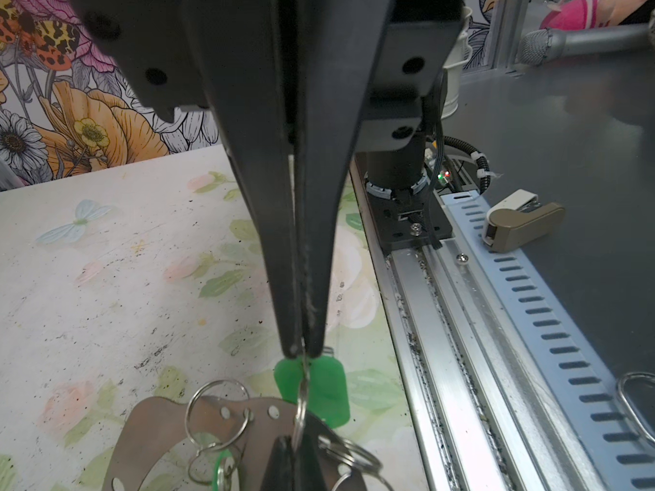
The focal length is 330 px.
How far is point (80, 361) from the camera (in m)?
0.32
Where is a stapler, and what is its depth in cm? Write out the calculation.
Position in the image: (520, 219)
Opposite edges: (509, 196), (531, 240)
Apparent size = √((531 − 509)² + (240 − 196)²) = 49 px
Physical size ≈ 4.4 cm
Distance = focal length × physical size ÷ apparent size = 330 × 4.4 ÷ 49 = 29.6 cm
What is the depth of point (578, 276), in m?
0.27
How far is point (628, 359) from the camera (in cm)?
22.2
